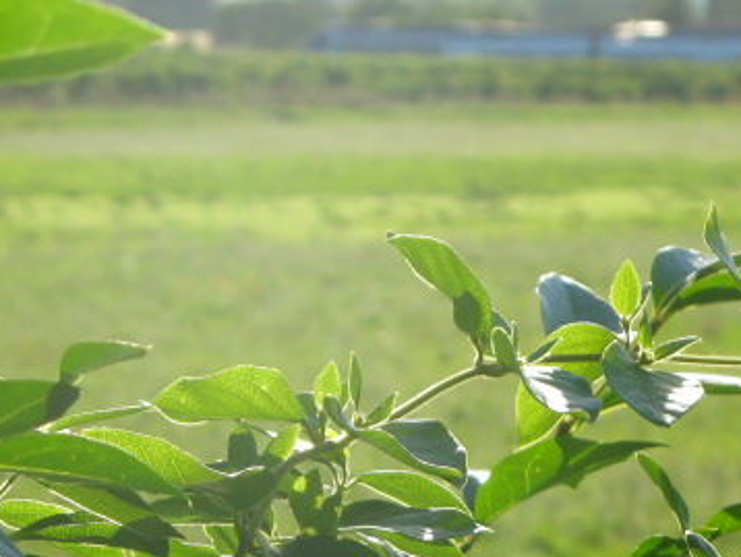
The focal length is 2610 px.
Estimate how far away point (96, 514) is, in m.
0.633
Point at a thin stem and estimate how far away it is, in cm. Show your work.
Pixel: (439, 390)
Edges: (386, 419), (491, 365)
Apparent size = √((491 - 386)² + (419 - 365)²) = 118 px
True size ≈ 2.9 cm
Distance = focal length · true size / apparent size = 2610 · 2.9 / 118 = 64.1 cm
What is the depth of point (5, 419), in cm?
56.2
